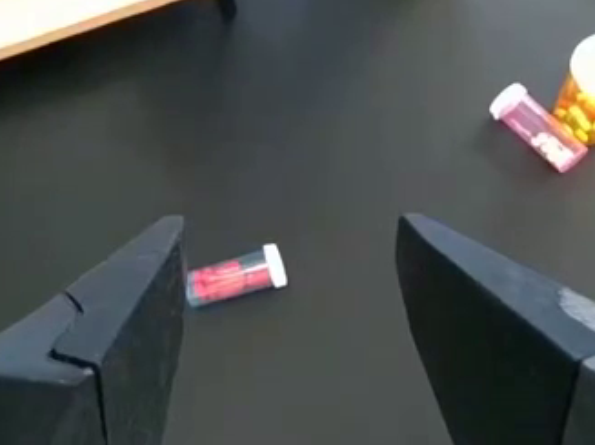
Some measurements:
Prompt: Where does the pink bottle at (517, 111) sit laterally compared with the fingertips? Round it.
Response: right 17 centimetres

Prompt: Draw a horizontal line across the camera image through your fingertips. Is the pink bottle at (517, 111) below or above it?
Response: above

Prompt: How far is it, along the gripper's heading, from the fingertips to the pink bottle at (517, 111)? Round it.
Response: roughly 29 centimetres

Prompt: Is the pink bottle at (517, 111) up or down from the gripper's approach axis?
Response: down

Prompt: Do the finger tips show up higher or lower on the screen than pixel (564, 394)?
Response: higher

